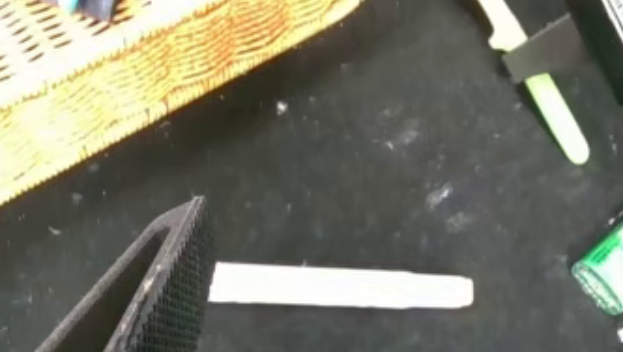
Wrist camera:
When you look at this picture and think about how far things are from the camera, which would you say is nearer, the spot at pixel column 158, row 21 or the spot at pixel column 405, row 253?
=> spot at pixel column 158, row 21
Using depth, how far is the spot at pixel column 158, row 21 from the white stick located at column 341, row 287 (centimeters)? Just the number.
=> 13.0
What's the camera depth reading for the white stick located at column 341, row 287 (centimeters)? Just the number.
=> 26.5
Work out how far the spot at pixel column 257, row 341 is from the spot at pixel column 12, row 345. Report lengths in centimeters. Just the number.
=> 9.9
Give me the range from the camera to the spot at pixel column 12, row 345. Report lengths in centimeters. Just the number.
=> 25.9
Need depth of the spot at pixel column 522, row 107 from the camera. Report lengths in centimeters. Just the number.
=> 31.8
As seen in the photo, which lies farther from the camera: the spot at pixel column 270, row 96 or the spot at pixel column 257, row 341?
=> spot at pixel column 270, row 96
